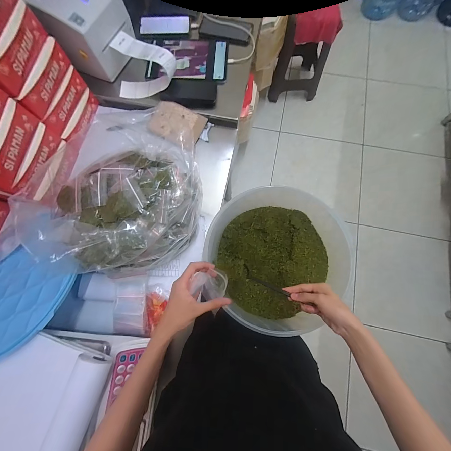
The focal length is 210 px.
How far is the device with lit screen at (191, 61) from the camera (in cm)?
64.8
